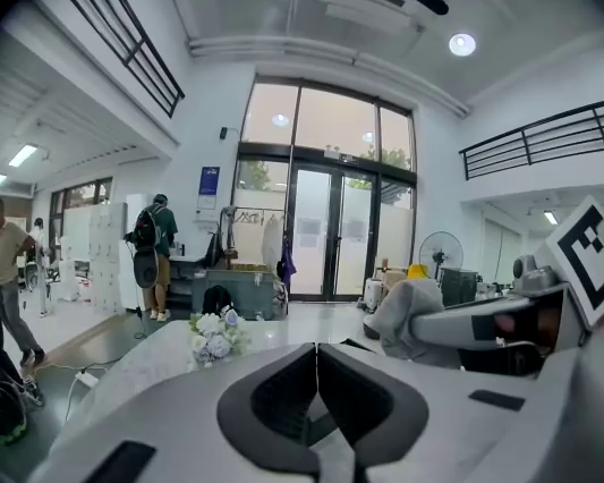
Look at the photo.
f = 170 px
Which object lies further away from the lens, the cloth at (x=408, y=312) or pixel (x=217, y=274)?
Answer:
Pixel (x=217, y=274) is more distant.
Which object lies further away from the lens, pixel (x=342, y=373) or pixel (x=295, y=259)?
Answer:
Pixel (x=295, y=259) is more distant.
Which object lies further away from the lens, pixel (x=277, y=332) or pixel (x=453, y=174)?
Answer:
Pixel (x=453, y=174) is more distant.
camera to pixel (x=452, y=276) distance pls
Answer:
Estimated at 2.32 m.
If you stretched a string from pixel (x=295, y=259) straight to the cloth at (x=408, y=312), how long would it be?
Answer:
~2.78 m
How far is pixel (x=342, y=373) from pixel (x=452, y=276)?
Answer:
It comes to 3.48 m.
If I'm looking through this camera, how far away is pixel (x=330, y=227)?
Answer:
Pixel (x=330, y=227) sits about 2.97 m away.
